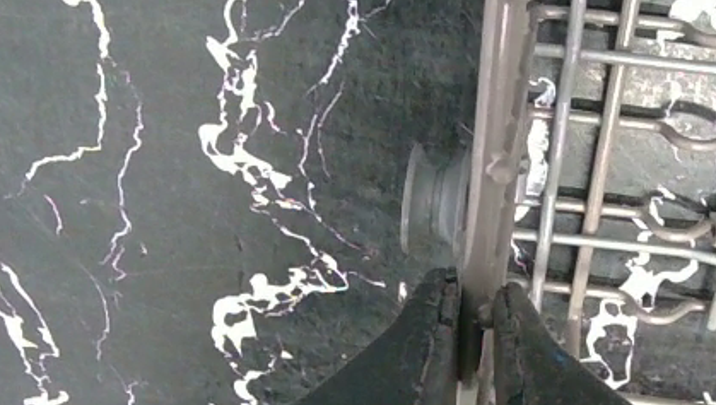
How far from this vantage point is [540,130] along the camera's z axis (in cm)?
20.8

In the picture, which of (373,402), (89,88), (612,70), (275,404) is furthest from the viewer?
(275,404)

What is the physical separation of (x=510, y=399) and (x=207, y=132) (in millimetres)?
174

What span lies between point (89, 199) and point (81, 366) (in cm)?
8.2

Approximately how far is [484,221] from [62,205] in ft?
0.620

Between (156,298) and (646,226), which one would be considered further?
(156,298)

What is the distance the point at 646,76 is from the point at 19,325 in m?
0.252

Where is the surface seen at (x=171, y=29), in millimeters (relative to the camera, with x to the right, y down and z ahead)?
(-52, -50, 226)

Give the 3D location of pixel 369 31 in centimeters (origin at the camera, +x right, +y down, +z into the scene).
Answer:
(0.4, -4.8, 21.0)

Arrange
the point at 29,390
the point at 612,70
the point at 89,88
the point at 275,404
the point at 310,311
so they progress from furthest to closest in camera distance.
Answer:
the point at 29,390, the point at 275,404, the point at 310,311, the point at 89,88, the point at 612,70

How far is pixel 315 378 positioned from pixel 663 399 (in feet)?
0.421

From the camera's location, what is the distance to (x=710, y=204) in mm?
206

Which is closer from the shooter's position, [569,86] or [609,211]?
[569,86]

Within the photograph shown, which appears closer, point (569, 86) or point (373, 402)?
point (373, 402)

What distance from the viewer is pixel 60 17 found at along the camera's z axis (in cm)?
23.5

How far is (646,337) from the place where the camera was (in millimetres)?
236

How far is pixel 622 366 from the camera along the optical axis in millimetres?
245

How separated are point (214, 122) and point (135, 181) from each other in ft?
0.129

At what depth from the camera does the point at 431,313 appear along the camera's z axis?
0.118 meters

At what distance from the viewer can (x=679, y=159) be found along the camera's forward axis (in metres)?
0.202

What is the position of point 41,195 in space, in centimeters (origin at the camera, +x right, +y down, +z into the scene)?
(-10.5, -0.2, 27.3)

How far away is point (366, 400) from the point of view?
0.085 meters

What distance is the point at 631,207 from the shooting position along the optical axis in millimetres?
213
